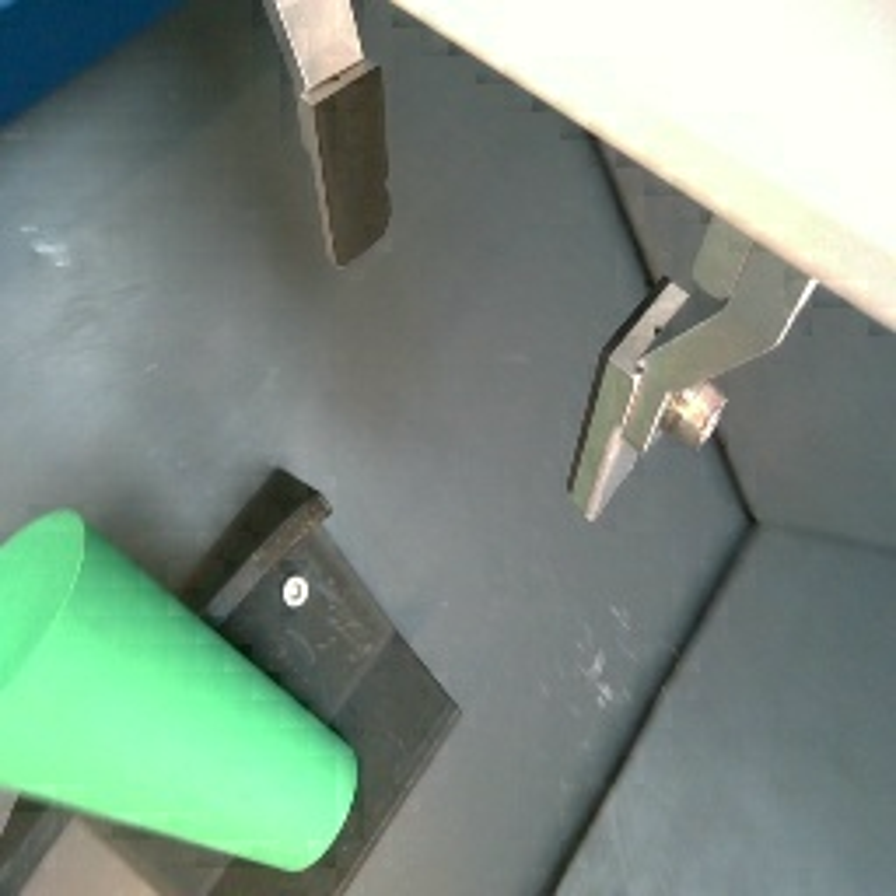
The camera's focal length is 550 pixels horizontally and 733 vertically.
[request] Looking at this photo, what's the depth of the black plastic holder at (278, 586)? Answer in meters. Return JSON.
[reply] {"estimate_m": 0.23}
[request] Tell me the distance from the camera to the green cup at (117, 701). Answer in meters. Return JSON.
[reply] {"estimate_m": 0.12}
